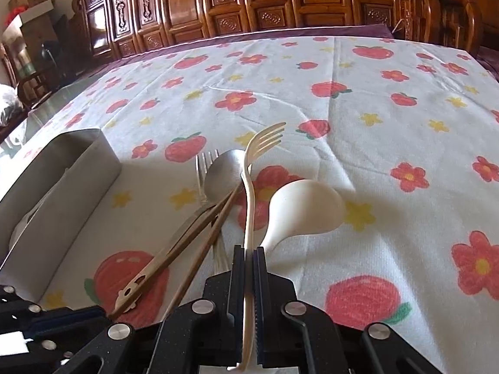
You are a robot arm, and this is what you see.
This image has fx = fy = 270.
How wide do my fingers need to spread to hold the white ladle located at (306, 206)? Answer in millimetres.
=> It measures about 38 millimetres.
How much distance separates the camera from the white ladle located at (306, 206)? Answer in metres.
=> That's 0.174 metres.
